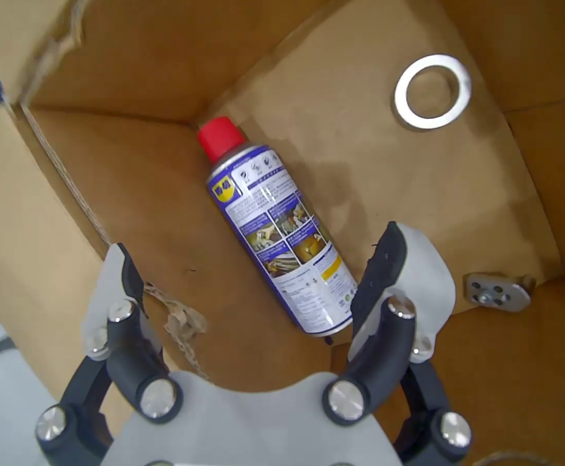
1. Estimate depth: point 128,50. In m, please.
Around 0.117 metres.
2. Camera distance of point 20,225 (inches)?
Depth: 4.6 inches.
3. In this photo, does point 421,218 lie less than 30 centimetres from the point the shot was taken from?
yes
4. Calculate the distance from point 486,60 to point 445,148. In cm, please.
Around 6.2 centimetres.
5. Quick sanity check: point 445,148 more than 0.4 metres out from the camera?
no
